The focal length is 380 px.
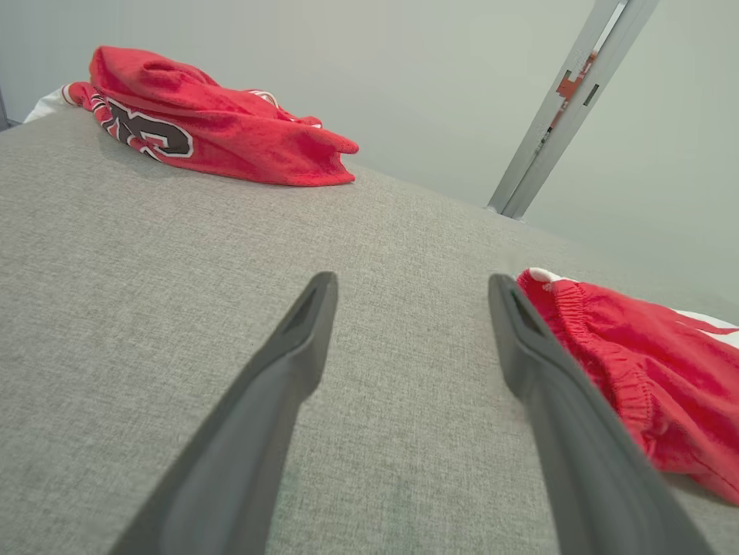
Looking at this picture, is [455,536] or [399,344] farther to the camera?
[399,344]

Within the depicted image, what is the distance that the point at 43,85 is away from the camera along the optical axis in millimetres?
711

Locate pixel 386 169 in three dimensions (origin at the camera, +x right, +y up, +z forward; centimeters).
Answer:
(3.4, 20.5, 69.4)

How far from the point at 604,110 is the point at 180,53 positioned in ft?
2.34

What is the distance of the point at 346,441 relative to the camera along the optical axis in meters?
0.17

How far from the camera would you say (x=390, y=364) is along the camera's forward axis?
20.7cm

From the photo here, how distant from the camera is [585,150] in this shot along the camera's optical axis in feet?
2.00

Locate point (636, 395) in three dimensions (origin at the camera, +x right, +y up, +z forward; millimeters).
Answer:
(136, -60, 180)

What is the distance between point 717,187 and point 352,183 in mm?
690

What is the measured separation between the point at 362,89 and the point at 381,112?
4.8 centimetres

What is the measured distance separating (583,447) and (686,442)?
0.632ft

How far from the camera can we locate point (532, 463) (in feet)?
0.61

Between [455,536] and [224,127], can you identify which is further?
[224,127]

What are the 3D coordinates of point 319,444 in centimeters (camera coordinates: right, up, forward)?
(-2.1, -7.3, 17.0)

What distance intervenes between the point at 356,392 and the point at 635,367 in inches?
5.80

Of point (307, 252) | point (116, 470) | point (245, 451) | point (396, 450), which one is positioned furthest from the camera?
point (307, 252)

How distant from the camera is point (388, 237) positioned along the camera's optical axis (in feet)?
0.96

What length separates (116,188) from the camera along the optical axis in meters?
0.26

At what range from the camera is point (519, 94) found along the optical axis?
0.57m

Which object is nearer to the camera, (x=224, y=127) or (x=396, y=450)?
(x=396, y=450)

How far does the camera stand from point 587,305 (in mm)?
223

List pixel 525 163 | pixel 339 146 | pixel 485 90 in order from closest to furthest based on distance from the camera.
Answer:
pixel 339 146 < pixel 485 90 < pixel 525 163

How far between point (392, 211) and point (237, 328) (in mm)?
178
